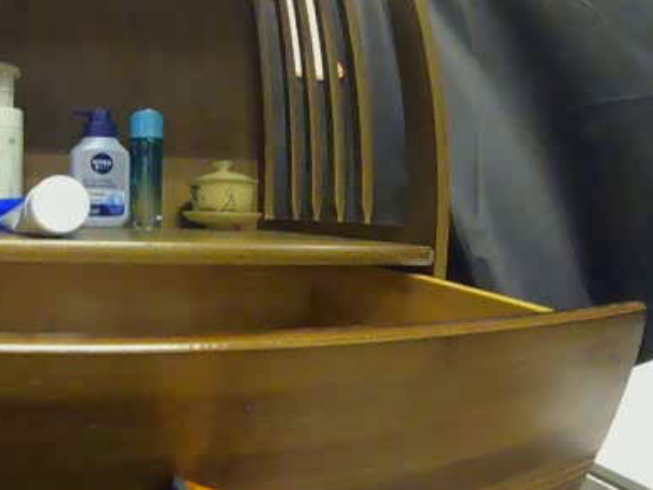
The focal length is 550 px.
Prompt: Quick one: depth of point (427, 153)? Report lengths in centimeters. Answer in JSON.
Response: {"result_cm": 40.8}

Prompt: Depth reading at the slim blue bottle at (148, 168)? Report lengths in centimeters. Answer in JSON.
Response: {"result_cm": 55.0}

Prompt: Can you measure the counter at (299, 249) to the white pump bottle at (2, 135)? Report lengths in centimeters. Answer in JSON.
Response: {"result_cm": 33.8}

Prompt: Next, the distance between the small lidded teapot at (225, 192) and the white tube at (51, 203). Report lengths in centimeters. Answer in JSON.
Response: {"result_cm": 31.1}

